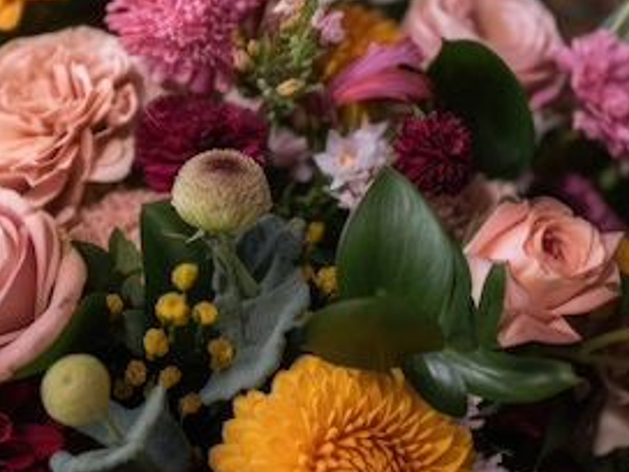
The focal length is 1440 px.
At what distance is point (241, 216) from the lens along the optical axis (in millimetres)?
483

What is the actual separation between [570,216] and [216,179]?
0.57 feet

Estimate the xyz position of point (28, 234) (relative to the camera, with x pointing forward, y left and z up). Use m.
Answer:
(0.55, 0.11, 0.00)

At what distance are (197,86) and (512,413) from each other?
192 millimetres

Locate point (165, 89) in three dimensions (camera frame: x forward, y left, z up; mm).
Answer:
(637, 66, 65)

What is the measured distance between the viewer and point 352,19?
703mm

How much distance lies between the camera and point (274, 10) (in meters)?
0.62

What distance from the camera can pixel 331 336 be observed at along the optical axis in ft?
1.72

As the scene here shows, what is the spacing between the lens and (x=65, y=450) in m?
0.54

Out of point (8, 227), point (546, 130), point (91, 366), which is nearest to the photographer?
point (91, 366)

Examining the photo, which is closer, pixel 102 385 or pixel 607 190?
pixel 102 385

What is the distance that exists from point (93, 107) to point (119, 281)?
3.2 inches

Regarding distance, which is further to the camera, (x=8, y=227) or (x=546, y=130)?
(x=546, y=130)

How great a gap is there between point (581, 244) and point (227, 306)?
0.14 meters

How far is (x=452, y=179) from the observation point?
1.97ft

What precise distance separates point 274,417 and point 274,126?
0.51ft

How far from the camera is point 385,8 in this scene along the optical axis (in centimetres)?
80

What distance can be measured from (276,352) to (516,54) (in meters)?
0.24

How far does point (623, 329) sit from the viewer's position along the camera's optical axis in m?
0.62

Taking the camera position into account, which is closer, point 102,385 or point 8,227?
point 102,385

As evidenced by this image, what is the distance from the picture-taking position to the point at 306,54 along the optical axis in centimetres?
58

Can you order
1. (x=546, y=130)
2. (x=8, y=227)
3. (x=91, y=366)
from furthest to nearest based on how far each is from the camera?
(x=546, y=130), (x=8, y=227), (x=91, y=366)

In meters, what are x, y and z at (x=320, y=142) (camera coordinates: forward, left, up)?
(0.65, 0.00, 0.04)
